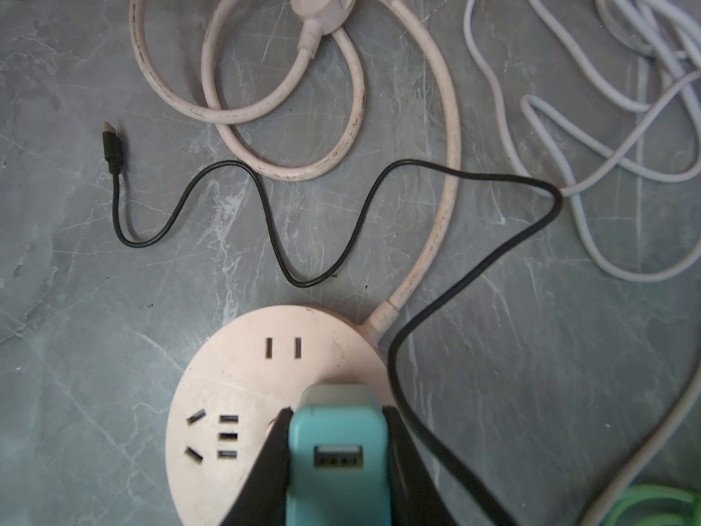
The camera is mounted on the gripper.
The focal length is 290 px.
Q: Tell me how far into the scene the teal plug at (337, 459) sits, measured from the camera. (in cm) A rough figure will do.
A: 8
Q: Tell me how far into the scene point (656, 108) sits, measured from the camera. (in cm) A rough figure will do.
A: 15
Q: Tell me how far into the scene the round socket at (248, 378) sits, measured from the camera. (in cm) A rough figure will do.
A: 12
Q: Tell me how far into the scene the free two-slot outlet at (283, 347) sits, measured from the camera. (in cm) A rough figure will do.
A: 12
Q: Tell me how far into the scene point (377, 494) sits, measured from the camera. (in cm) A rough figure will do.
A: 7
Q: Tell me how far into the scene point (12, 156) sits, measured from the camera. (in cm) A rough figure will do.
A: 18
